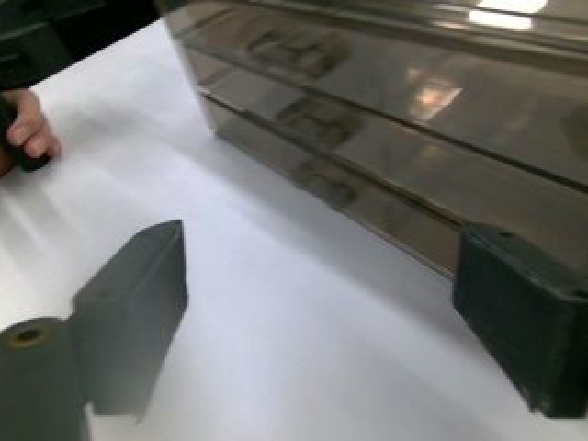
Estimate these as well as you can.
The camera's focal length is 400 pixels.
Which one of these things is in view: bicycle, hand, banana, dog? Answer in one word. Hand
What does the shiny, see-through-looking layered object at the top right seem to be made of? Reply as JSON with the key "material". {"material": "plastic"}
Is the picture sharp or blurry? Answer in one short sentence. The picture is somewhat blurry.
From the box at x=449, y=120, how far is the surface at x=179, y=135? Answer in a sentence. The direct distance between the box at x=449, y=120 and the surface at x=179, y=135 works out to 8.5 inches.
Say which is nearer to the lens: the surface at x=210, y=166 or the box at x=449, y=120. Answer in a sentence. Between the box at x=449, y=120 and the surface at x=210, y=166, the nearer to the camera turns out to be the box at x=449, y=120.
Range to the surface at x=33, y=68? Answer in a sentence. From the lens, the surface at x=33, y=68 is about 8.1 inches away.
Which would the camera see as farther away: the surface at x=179, y=135 or the surface at x=552, y=35? Answer in a sentence. In terms of distance to the camera, between the surface at x=179, y=135 and the surface at x=552, y=35 the larger belongs to the surface at x=179, y=135.
